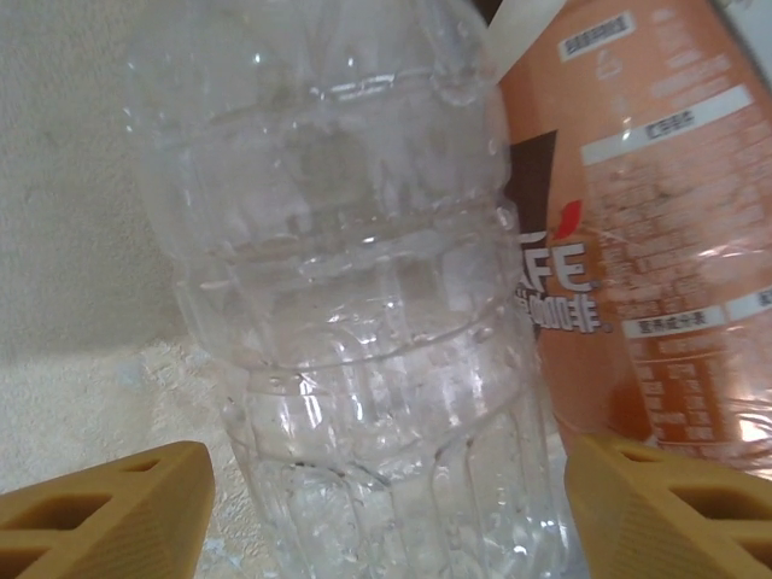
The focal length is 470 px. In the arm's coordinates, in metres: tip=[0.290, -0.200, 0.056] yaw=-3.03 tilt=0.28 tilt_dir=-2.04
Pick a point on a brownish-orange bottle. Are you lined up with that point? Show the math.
Brownish-orange bottle: at (653, 241)
Where the gripper would land: (369, 401)
Gap right in the picture ~ 0.043 m
Gap up in the picture ~ 0.043 m
Picture right, in the arm's axes = (cos(yaw), sin(yaw)) = (cos(-3.03), sin(-3.03)) = (-0.994, -0.111)
Picture up, in the arm's axes = (-sin(yaw), cos(yaw)) = (0.111, -0.994)
Move = gap right * picture right + gap up * picture up = 0.043 * (-0.994, -0.111) + 0.043 * (0.111, -0.994) = (-0.038, -0.048) m
New position = tip + move = (0.290, -0.200) + (-0.038, -0.048) = (0.252, -0.248) m
Distance to move = sqrt((-0.038)**2 + (-0.048)**2) = 0.061 m
Lined up (within 0.02 m)? 0.061 >= 0.02, so no
